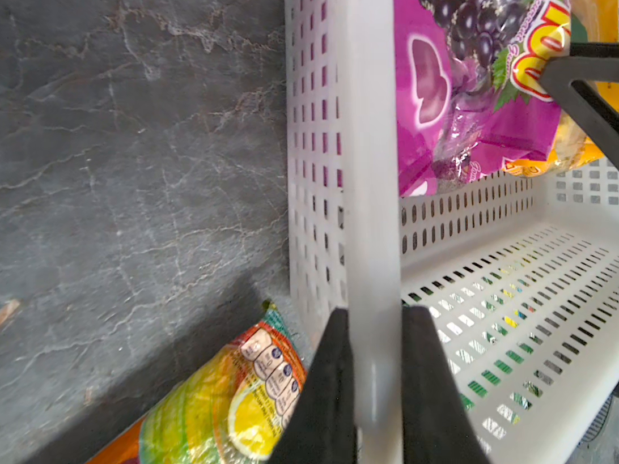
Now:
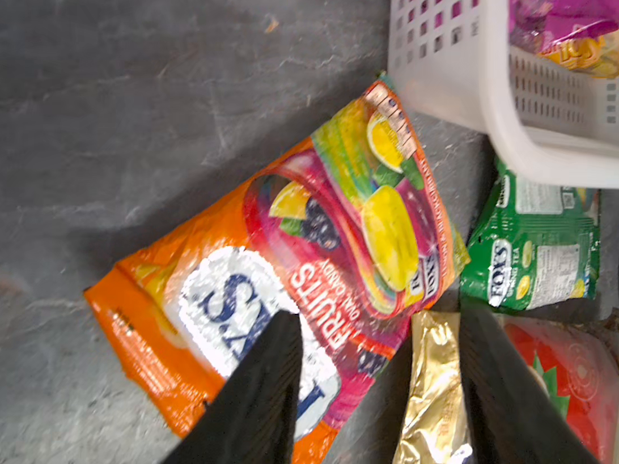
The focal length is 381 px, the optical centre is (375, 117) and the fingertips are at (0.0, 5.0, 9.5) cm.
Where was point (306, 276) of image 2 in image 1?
out of view
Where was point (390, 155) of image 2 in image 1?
[259, 440]
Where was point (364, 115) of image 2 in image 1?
[230, 384]
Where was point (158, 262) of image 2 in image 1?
out of view
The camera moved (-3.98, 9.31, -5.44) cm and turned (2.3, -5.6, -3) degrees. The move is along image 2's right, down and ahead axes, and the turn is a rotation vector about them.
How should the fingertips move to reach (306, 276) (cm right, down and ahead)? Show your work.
Same point in image 1: out of view, so can't triangulate
Estimated depth ≈ 17.2 cm
Right of the camera ≈ -3.1 cm
Down from the camera ≈ 6.7 cm
From the fingertips = (right, down, depth) - fingertips = (-3.1, 6.7, 17.2) - (0.0, 5.0, 9.5) = (-3.1, 1.7, 7.7) cm
If I closed now, would that point be between the fingertips? no
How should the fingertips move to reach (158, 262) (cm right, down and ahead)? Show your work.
Same point in image 1: out of view, so can't triangulate
Estimated depth ≈ 14.6 cm
Right of the camera ≈ -8.3 cm
Down from the camera ≈ 5.2 cm
From the fingertips = (right, down, depth) - fingertips = (-8.3, 5.2, 14.6) - (0.0, 5.0, 9.5) = (-8.3, 0.2, 5.1) cm
If I closed now, would that point be between the fingertips? no
